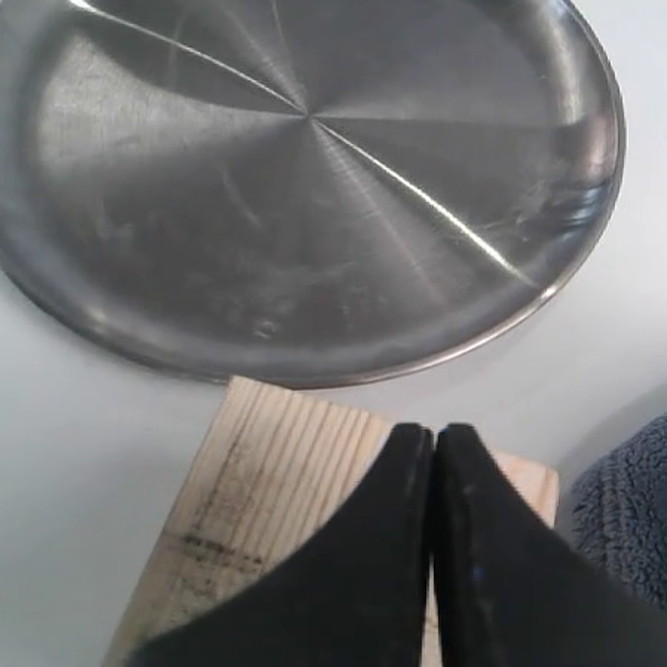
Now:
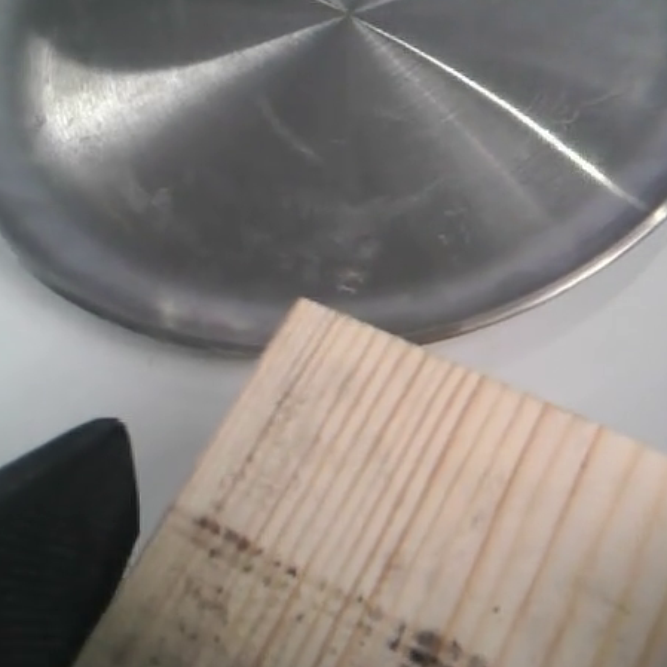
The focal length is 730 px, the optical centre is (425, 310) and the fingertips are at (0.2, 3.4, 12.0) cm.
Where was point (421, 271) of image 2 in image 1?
[322, 331]
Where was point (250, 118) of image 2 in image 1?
[210, 180]
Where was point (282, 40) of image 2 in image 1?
[250, 125]
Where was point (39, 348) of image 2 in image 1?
[0, 341]
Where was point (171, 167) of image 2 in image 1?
[137, 207]
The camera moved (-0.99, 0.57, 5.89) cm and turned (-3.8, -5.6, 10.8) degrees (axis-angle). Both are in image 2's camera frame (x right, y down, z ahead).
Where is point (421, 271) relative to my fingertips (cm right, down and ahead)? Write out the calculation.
Same point in image 1: (322, 331)
Lens distortion: small
Without the rotation = (322, 331) rotated by (3.8, 5.6, -10.8) degrees = (395, 295)
Disparity in x = 395 - 421 = -26 px
Pixels from centre = 395 - 425 = -30 px
Depth = (focal length * move right - pixels from centre * move ahead) / disparity = (730 * (-0.99) - (-30) * 5.89) / (-26) = (-722.7 - (-176.7)) / (-26) = -546 / (-26) = 21.0 cm
Right of the camera = (x - centre x) * depth / focal length = (421 - 425) * 21.0 / 730 = -0.1 cm
Down from the camera = (y - centre y) * depth / focal length = (271 - 310) * 21.0 / 730 = -1.1 cm
Offset = (right, down, depth) - fingertips = (-0.1, -1.1, 21.0) - (0.2, 3.4, 12.0) = (-0.3, -4.5, 9.0) cm
Is that point where the fingertips would close? no
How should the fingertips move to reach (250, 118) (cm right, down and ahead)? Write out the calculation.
Same point in image 1: (210, 180)
Lens distortion: small
Without the rotation = (210, 180) rotated by (3.8, 5.6, -10.8) degrees = (259, 169)
Disparity in y = 169 - 118 = 51 px
Pixels from centre = 169 - 310 = -141 px
Depth = (focal length * move down - pixels from centre * move ahead) / disparity = (730 * 0.57 - (-141) * 5.89) / 51 = (416.1 - (-830.49)) / 51 = 1246.59 / 51 = 24.4 cm
Right of the camera = (x - centre x) * depth / focal length = (250 - 425) * 24.4 / 730 = -5.8 cm
Down from the camera = (y - centre y) * depth / focal length = (118 - 310) * 24.4 / 730 = -6.4 cm
Offset = (right, down, depth) - fingertips = (-5.8, -6.4, 24.4) - (0.2, 3.4, 12.0) = (-6.0, -9.8, 12.4) cm
Is that point where the fingertips would close? no
